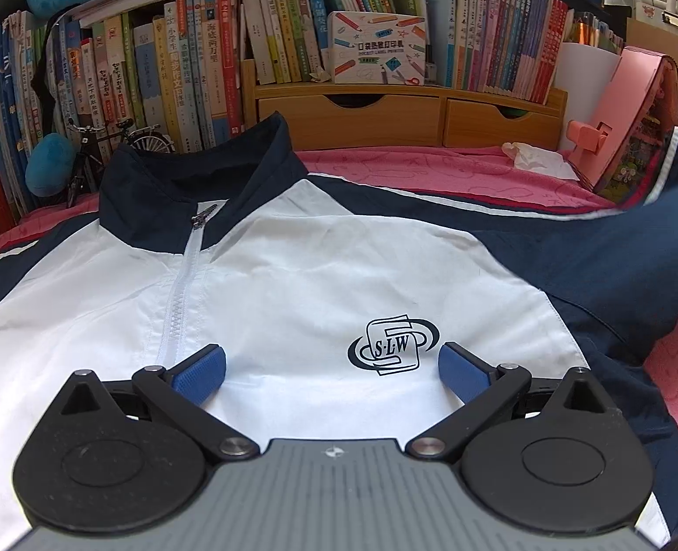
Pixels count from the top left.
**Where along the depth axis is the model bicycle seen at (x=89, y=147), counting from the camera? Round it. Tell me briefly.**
29 cm.

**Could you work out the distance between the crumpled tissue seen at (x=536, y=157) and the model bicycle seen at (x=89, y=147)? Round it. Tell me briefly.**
Somewhere around 56 cm.

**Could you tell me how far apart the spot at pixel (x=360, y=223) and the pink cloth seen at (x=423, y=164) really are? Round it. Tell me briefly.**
About 19 cm, straight-line.

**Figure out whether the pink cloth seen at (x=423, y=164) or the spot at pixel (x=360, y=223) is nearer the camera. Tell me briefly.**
The spot at pixel (x=360, y=223) is nearer the lens.

